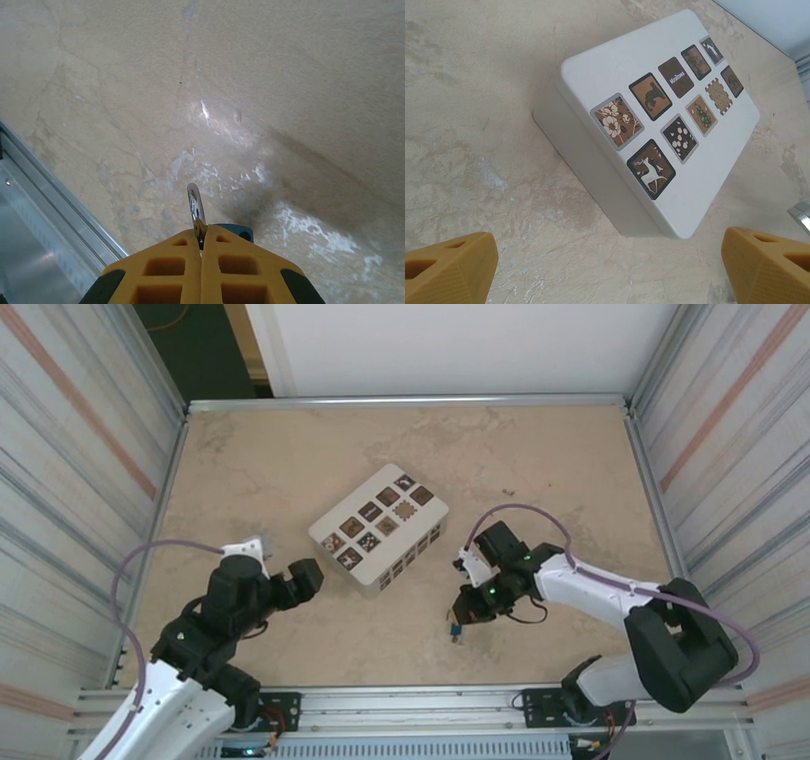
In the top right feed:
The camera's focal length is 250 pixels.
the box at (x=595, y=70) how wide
176 mm
